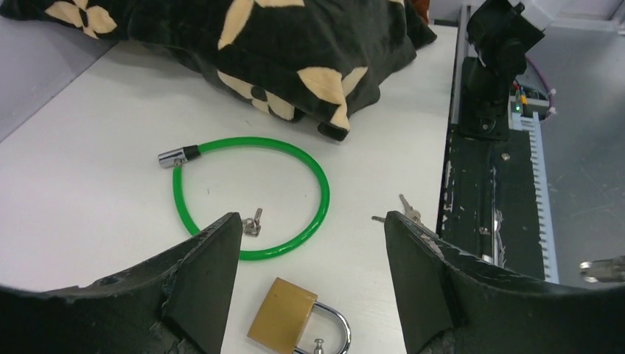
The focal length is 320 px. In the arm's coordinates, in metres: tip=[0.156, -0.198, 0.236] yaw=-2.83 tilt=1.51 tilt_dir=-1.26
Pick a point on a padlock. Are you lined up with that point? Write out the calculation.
Padlock: pixel (278, 324)
Going straight down, the gripper lands at: (334, 323)
Offset right in the picture ≈ -0.056 m
Offset up in the picture ≈ -0.003 m
Picture right, in the arm's axes = (cos(yaw), sin(yaw)) = (cos(-2.83), sin(-2.83)) = (-0.952, -0.307)
Picture up, in the arm's axes = (-sin(yaw), cos(yaw)) = (0.307, -0.952)
Move = offset right * picture right + offset up * picture up = -0.056 * (-0.952, -0.307) + (-0.003) * (0.307, -0.952) = (0.052, 0.020) m
Goal = tip + move = (0.156, -0.198) + (0.052, 0.020) = (0.208, -0.178) m
Length of the move = sqrt(0.052^2 + 0.020^2) = 0.056 m
Lined up (within 0.02 m)? 0.056 >= 0.02, so no
